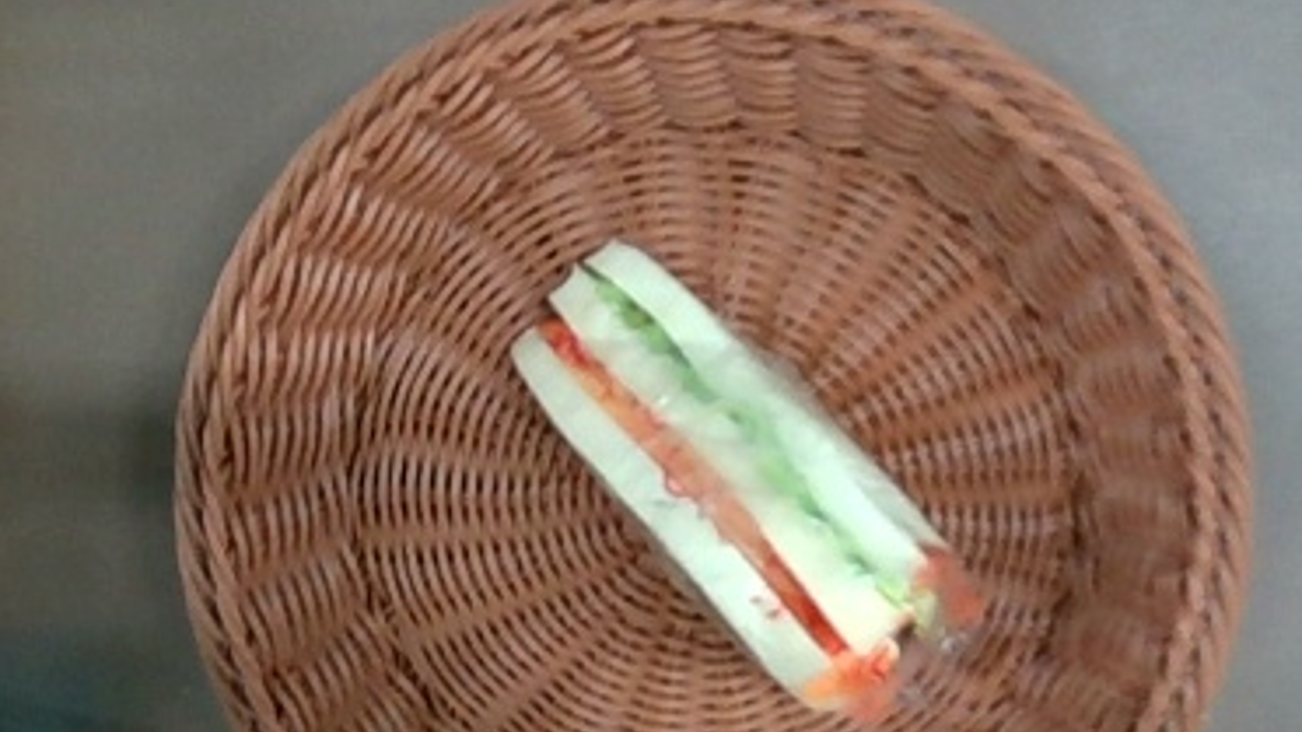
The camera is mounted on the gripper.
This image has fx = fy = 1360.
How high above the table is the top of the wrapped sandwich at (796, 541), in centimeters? About 13.4 centimetres.
